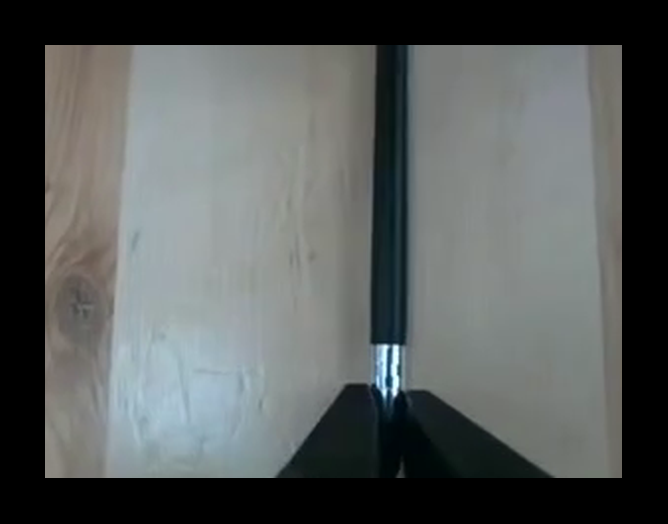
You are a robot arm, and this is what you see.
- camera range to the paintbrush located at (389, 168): 0.09 m
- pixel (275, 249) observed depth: 0.09 m
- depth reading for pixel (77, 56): 0.10 m
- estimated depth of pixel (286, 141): 0.09 m
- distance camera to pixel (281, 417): 0.09 m
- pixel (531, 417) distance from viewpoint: 0.08 m
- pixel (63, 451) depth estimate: 0.09 m
